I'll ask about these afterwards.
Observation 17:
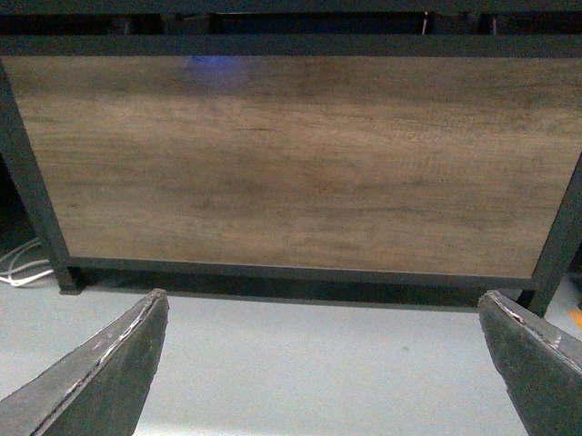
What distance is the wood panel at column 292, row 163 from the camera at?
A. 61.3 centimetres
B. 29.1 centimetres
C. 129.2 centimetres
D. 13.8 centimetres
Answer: A
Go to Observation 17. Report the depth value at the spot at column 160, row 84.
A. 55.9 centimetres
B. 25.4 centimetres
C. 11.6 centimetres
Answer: A
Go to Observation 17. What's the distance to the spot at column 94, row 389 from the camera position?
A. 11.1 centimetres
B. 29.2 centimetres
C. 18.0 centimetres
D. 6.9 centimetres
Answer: D
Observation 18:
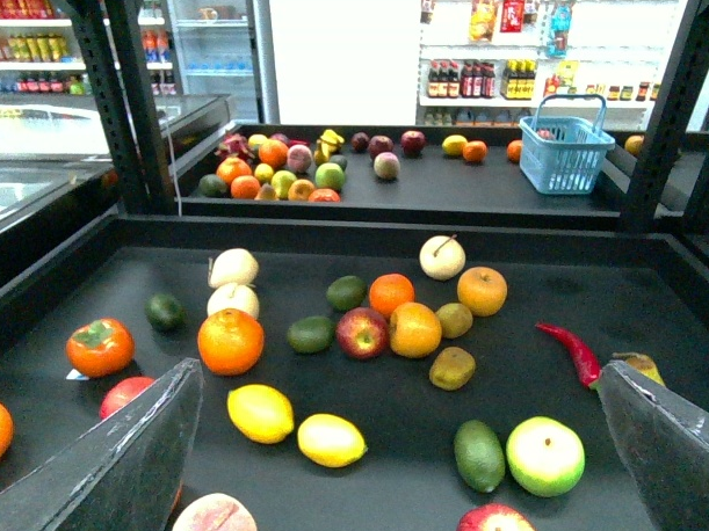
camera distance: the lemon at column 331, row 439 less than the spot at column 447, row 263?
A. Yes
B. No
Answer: A
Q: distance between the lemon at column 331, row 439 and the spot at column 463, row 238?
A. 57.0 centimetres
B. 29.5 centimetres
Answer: A
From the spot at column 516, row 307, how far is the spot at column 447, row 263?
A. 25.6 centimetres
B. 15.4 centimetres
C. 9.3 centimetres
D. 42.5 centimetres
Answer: B
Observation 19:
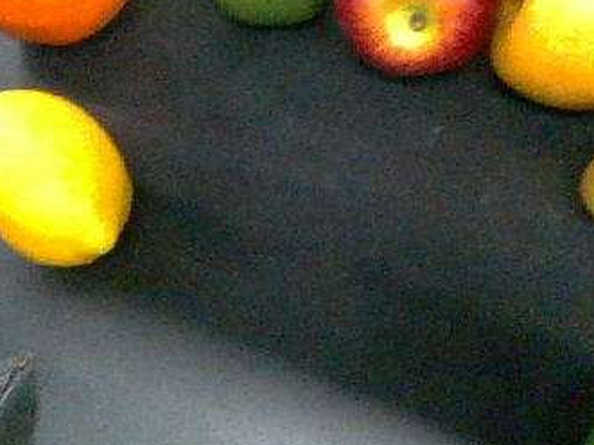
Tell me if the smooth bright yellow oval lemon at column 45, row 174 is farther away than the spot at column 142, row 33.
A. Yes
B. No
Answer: B
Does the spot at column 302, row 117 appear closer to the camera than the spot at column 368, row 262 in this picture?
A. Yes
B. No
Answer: B
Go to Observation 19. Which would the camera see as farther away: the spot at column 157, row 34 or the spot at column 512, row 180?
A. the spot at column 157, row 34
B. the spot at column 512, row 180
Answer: A
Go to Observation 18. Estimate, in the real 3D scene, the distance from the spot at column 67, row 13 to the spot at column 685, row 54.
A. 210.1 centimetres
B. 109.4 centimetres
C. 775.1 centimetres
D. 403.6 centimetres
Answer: B
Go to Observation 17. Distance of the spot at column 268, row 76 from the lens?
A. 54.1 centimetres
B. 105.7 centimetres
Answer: A
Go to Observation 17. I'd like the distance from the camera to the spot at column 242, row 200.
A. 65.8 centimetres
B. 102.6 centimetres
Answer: A
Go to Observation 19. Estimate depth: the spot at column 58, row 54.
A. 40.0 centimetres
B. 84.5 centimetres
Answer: A
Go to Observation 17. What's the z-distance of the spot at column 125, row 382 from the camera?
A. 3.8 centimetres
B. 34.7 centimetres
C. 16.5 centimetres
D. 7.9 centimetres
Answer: D
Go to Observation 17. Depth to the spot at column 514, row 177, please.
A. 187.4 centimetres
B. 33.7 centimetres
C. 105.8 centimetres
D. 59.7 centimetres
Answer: D
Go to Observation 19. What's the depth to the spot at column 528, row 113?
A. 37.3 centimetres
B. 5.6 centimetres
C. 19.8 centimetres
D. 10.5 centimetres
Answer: A
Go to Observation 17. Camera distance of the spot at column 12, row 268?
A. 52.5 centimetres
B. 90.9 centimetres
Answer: B
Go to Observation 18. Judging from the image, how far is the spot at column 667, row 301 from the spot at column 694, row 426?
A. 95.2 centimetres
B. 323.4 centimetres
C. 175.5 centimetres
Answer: A
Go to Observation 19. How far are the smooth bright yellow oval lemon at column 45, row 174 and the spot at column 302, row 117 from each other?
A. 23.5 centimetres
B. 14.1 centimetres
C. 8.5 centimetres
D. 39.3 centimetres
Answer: B
